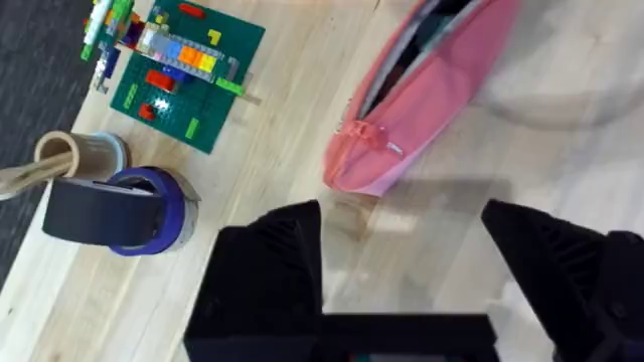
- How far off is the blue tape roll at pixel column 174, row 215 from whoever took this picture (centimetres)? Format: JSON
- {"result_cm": 38.9}
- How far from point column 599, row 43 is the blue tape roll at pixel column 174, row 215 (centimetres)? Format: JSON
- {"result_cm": 44.8}
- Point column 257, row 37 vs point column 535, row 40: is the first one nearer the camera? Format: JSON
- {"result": false}
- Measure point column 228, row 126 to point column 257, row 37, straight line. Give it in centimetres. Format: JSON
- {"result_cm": 10.8}
